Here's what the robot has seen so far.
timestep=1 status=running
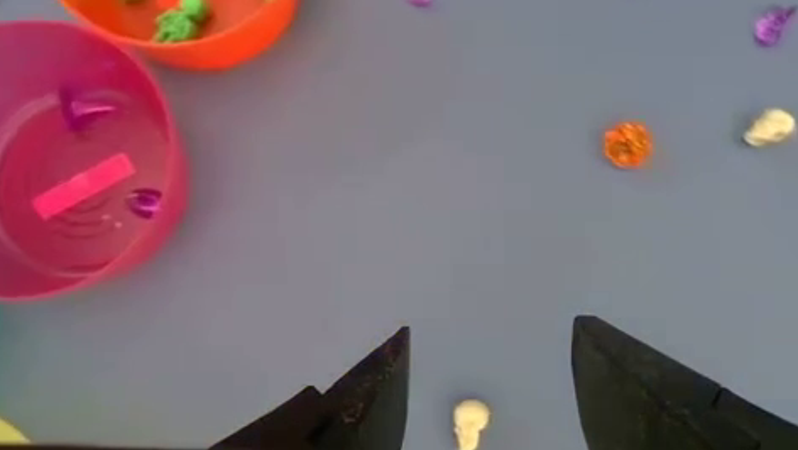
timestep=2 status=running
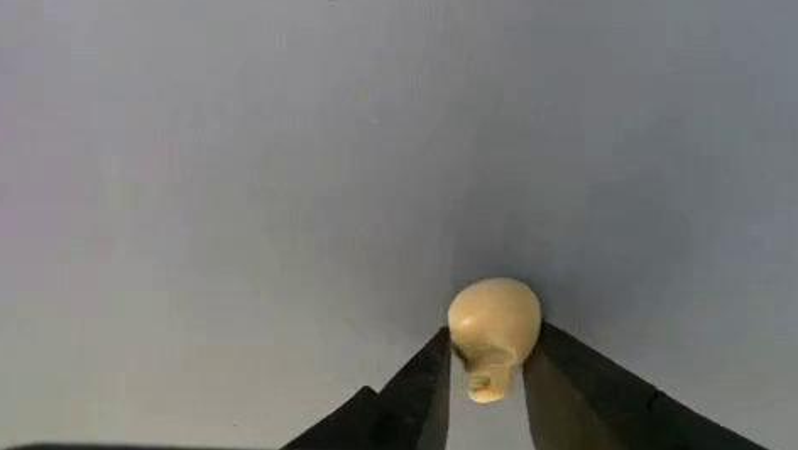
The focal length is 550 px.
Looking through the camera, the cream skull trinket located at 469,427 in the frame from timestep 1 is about 0.245 meters away.
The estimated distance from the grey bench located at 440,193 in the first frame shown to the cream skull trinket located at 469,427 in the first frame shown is 0.111 meters.
